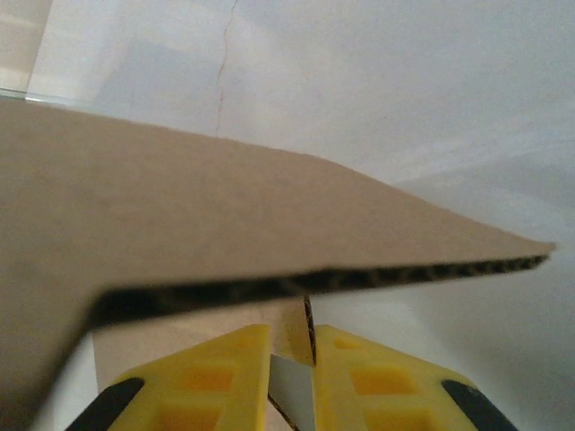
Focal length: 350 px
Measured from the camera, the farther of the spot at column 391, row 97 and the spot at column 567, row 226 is the spot at column 391, row 97.
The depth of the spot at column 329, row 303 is 124 millimeters.
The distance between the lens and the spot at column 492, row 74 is 83 millimeters.
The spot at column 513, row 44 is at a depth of 79 millimeters.
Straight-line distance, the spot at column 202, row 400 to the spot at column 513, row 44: 98 millimeters.
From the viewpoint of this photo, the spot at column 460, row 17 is 87 millimeters away.
